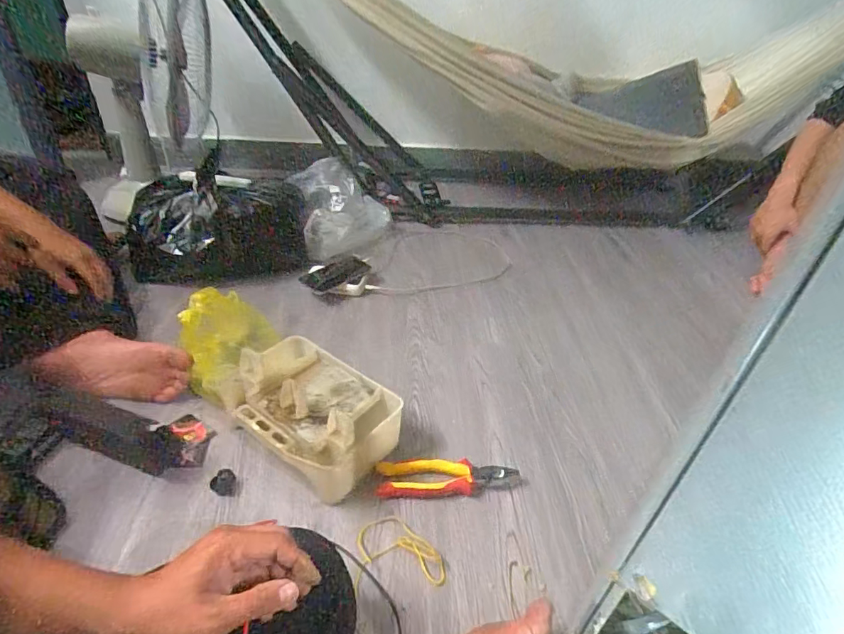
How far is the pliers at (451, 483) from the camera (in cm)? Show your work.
Edges: (375, 473), (520, 474)
Physical span parallel to the image plane ≈ 20.4 cm
Span in the image = √((520 - 375)² + (474 - 473)²) = 145 px
Focal length ≈ 480 px
Distance from the camera = focal length × physical span / span in the image = 480 × 20.4 / 145 = 67.5 cm
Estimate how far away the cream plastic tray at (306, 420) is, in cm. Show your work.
Edges: (242, 350), (372, 471)
Physical span parallel to the image plane ≈ 26.5 cm
Span in the image = √((372 - 242)² + (471 - 350)²) = 178 px
Distance from the camera = focal length × physical span / span in the image = 480 × 26.5 / 178 = 71.5 cm
